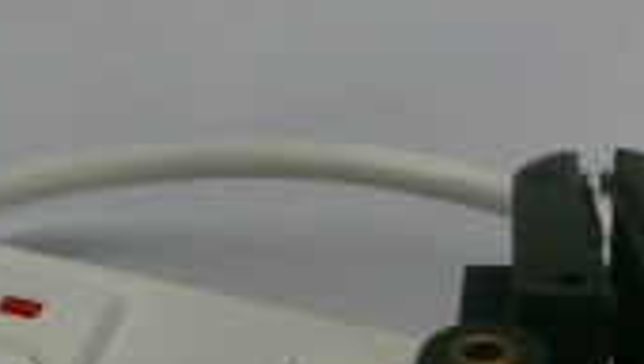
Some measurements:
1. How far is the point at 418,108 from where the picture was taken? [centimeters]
19.9 cm
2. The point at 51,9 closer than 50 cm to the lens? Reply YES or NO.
YES
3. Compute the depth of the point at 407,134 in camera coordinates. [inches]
7.7 in
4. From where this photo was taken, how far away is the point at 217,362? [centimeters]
13.7 cm
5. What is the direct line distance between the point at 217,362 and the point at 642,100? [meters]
0.122 m
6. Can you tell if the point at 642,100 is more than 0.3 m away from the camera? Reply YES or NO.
NO
